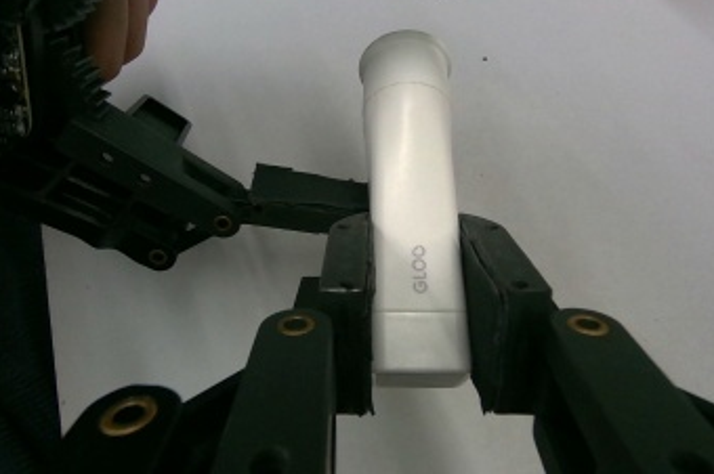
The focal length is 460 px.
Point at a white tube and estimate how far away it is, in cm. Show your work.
Pixel: (421, 345)
Edges: (373, 211), (455, 207)
Apparent size = sqrt((455 - 373)^2 + (211 - 207)^2) = 82 px
Real size ≈ 1.5 cm
Depth = focal length * real size / apparent size = 460 * 1.5 / 82 = 8.4 cm
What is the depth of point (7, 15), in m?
0.096
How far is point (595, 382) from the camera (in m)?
0.055
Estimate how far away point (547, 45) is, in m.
0.229
